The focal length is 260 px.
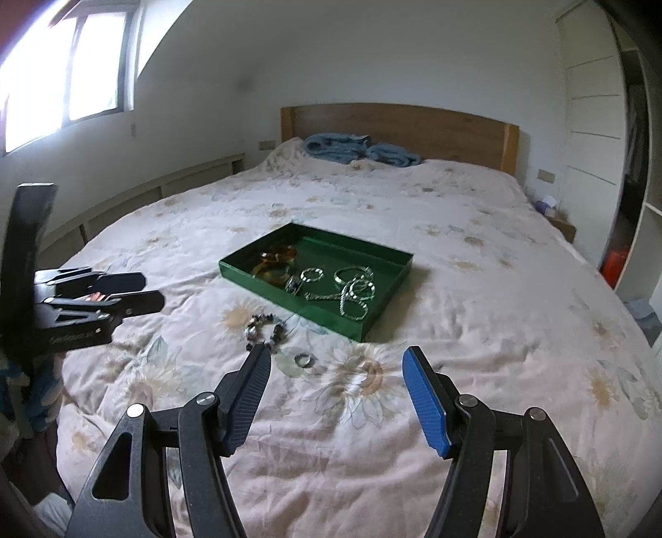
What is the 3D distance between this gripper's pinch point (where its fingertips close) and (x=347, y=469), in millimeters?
148

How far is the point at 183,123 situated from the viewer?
1.340 meters

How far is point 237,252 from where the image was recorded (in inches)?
18.77

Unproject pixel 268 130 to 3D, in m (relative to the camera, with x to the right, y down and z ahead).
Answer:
(-0.608, -1.338, 1.913)

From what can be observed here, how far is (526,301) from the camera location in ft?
1.244

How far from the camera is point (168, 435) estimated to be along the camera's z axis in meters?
0.056

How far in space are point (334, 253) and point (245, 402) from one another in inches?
18.27

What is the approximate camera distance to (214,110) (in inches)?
61.52

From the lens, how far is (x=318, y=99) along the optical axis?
1.661m

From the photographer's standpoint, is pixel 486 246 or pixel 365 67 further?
pixel 365 67

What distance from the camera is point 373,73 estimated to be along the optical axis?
1.441 meters

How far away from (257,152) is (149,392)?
2.319 meters

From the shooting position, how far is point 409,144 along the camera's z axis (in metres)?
1.597

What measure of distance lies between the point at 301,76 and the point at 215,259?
1.968 meters

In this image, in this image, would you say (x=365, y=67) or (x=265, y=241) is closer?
(x=265, y=241)

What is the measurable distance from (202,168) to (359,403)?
2.076m

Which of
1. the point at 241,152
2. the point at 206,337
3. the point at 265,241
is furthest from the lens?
the point at 241,152

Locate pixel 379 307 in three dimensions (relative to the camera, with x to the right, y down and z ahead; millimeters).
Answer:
(60, 36, 358)

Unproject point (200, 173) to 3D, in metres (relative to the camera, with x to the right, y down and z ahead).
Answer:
(-1.086, -0.859, 1.673)

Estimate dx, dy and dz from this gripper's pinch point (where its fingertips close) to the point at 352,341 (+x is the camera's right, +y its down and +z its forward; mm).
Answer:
(18, 42, 199)

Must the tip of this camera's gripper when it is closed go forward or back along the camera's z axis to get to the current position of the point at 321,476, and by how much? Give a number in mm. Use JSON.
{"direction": "forward", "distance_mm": 53}

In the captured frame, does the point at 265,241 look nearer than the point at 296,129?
Yes

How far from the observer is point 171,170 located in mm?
1400

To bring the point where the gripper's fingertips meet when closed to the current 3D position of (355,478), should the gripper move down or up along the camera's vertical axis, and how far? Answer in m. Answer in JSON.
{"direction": "down", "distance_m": 0.141}

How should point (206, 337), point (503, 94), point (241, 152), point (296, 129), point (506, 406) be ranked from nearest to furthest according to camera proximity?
point (506, 406), point (206, 337), point (503, 94), point (296, 129), point (241, 152)

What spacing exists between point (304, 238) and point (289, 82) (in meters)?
1.920

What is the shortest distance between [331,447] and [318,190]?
0.957m
